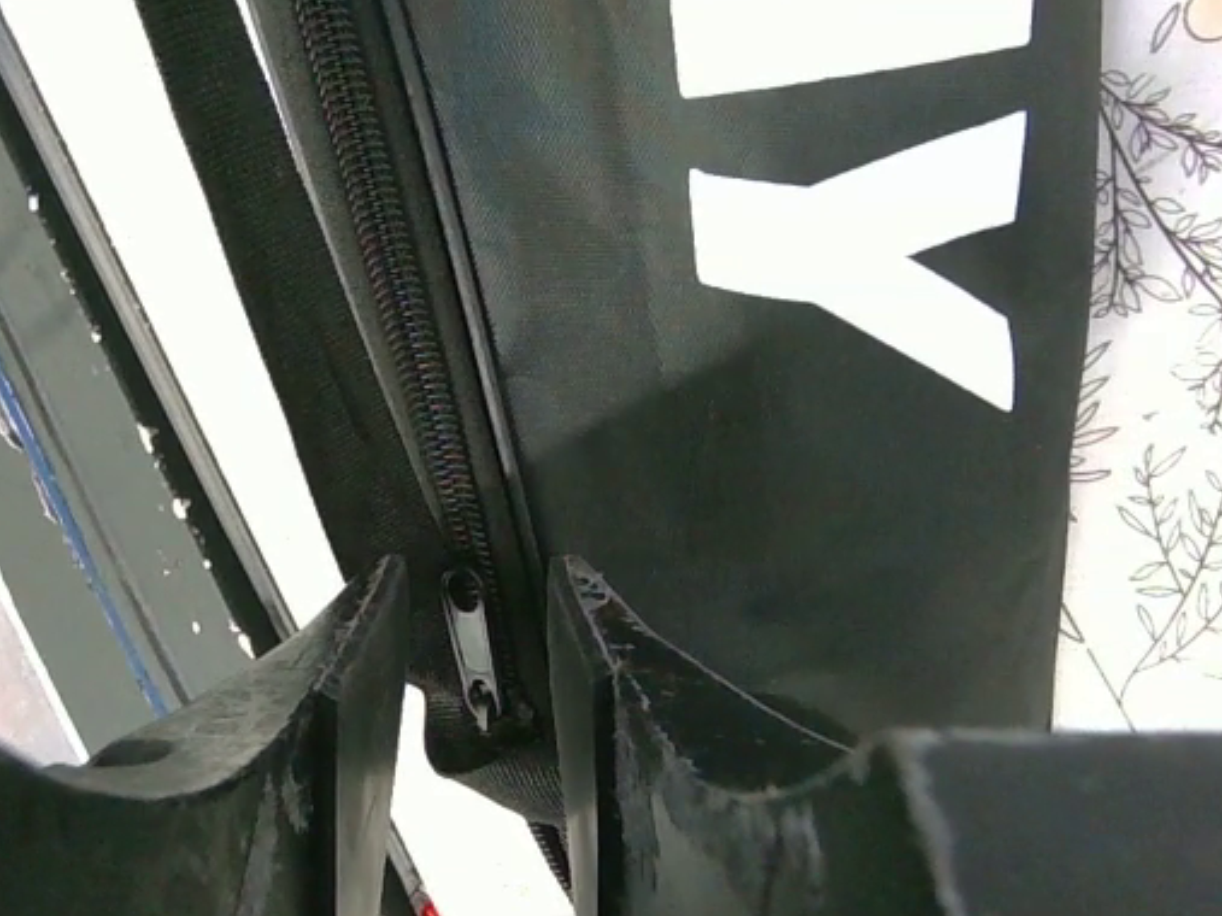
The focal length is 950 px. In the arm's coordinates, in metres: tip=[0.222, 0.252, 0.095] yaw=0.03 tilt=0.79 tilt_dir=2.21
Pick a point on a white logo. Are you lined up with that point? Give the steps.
White logo: pixel (786, 13)
Going straight down, the gripper lands at: (631, 480)
Error right in the image ~ 0.028 m
Error up in the image ~ 0.091 m
Image right, in the arm's axes = (cos(yaw), sin(yaw)) = (cos(0.03), sin(0.03)) = (1.000, 0.030)
Image up, in the arm's axes = (-sin(yaw), cos(yaw)) = (-0.030, 1.000)
Move = error right * image right + error up * image up = 0.028 * (1.000, 0.030) + 0.091 * (-0.030, 1.000) = (0.025, 0.092) m
Target = tip + move = (0.222, 0.252) + (0.025, 0.092) = (0.247, 0.344) m
Length of the move = sqrt(0.025**2 + 0.092**2) = 0.095 m
Lined up (within 0.02 m)? 0.095 >= 0.02, so no
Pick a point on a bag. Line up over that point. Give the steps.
Bag: pixel (668, 266)
Going straight down, the gripper lands at: (631, 480)
Error right in the image ~ 0.006 m
Error up in the image ~ 0.046 m
Image right, in the arm's axes = (cos(yaw), sin(yaw)) = (cos(0.03), sin(0.03)) = (1.000, 0.030)
Image up, in the arm's axes = (-sin(yaw), cos(yaw)) = (-0.030, 1.000)
Move = error right * image right + error up * image up = 0.006 * (1.000, 0.030) + 0.046 * (-0.030, 1.000) = (0.005, 0.046) m
Target = tip + move = (0.222, 0.252) + (0.005, 0.046) = (0.227, 0.298) m
Length of the move = sqrt(0.005**2 + 0.046**2) = 0.046 m
Lined up before moving (within 0.02 m)? 0.046 >= 0.02, so no
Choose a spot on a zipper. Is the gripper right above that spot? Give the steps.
Zipper: pixel (367, 165)
Going straight down, the gripper lands at: (631, 480)
Error right in the image ~ -0.039 m
Error up in the image ~ 0.065 m
Image right, in the arm's axes = (cos(yaw), sin(yaw)) = (cos(0.03), sin(0.03)) = (1.000, 0.030)
Image up, in the arm's axes = (-sin(yaw), cos(yaw)) = (-0.030, 1.000)
Move = error right * image right + error up * image up = -0.039 * (1.000, 0.030) + 0.065 * (-0.030, 1.000) = (-0.041, 0.064) m
Target = tip + move = (0.222, 0.252) + (-0.041, 0.064) = (0.181, 0.316) m
Length of the move = sqrt((-0.041)**2 + 0.064**2) = 0.076 m
Lined up (within 0.02 m)? 0.076 >= 0.02, so no
